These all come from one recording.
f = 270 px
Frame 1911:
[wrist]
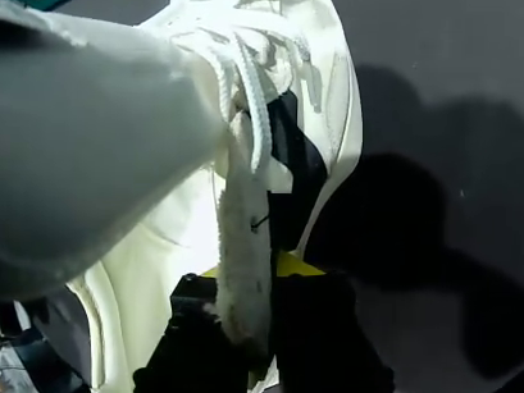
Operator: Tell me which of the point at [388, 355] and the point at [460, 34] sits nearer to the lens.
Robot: The point at [460, 34]
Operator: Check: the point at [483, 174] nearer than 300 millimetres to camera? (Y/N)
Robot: Y
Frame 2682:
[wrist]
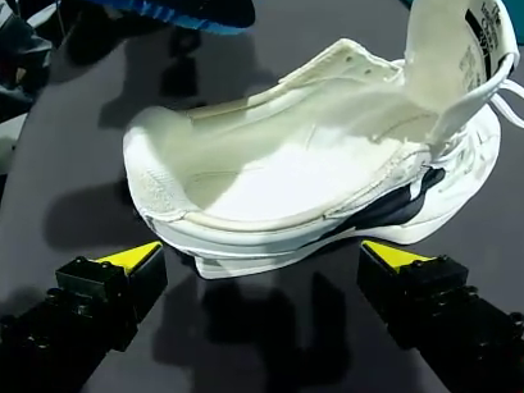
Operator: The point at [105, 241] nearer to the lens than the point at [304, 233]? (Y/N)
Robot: N
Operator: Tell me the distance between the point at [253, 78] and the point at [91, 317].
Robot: Approximately 260 millimetres
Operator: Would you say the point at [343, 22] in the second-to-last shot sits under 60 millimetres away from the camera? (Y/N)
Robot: N
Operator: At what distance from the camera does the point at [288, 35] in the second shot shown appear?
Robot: Approximately 288 millimetres
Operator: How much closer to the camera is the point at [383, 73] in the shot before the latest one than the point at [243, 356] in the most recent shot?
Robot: 32 millimetres
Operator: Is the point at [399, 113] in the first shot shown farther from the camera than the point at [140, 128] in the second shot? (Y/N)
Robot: Y
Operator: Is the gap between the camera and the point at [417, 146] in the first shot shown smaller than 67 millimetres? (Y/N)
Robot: N
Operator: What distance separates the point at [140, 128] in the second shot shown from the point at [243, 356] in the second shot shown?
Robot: Approximately 163 millimetres
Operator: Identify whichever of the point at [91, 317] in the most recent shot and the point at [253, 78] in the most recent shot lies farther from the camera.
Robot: The point at [253, 78] in the most recent shot
